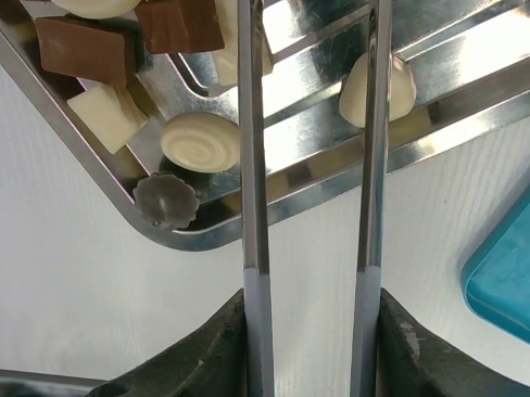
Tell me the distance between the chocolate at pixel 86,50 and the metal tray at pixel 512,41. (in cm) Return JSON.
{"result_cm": 17}
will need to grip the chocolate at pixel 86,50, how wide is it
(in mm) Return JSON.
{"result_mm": 22}
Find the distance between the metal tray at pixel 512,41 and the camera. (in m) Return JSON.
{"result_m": 0.19}
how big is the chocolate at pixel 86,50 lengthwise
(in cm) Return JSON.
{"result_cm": 4}
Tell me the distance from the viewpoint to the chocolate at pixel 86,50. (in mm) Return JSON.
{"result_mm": 186}
